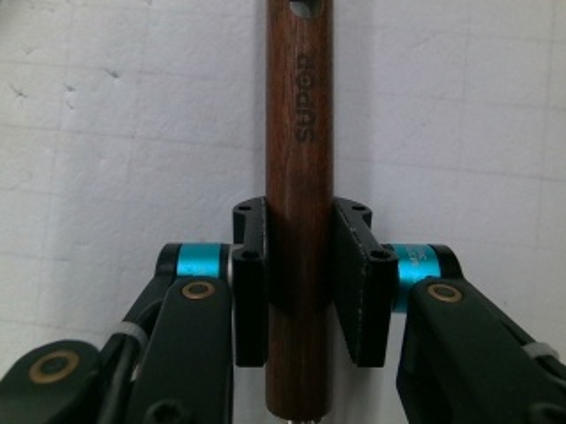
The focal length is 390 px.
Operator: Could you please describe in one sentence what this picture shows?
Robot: A black robotic gripper with bright blue joint parts is holding a brown wooden handle marked "SUPOR" over a white surface with faint grid lines.
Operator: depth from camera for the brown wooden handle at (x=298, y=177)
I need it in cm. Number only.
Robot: 9.0
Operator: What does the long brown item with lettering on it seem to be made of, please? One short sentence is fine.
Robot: It seems to be made of wood.
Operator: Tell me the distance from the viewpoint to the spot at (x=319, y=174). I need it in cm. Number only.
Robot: 9.1
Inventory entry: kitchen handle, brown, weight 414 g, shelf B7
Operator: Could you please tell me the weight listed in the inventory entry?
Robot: 414 g
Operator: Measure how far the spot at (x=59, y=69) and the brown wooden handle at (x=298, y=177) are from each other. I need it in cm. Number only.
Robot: 8.6
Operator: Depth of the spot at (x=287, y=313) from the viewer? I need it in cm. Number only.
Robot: 9.1
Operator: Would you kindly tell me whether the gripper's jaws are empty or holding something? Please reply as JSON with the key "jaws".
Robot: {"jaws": "holding something"}
